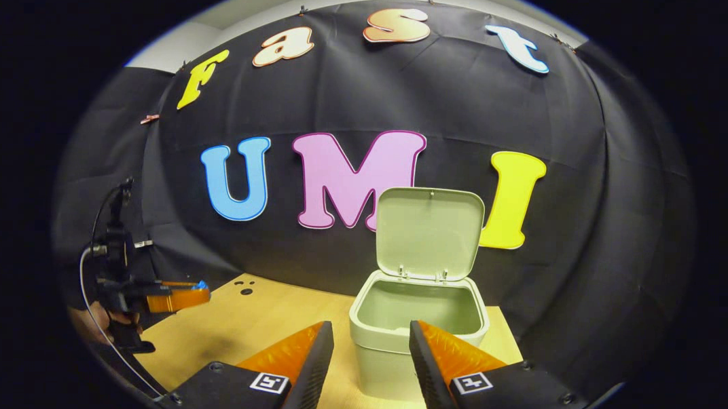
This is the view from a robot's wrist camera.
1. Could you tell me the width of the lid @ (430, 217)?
7.3 inches
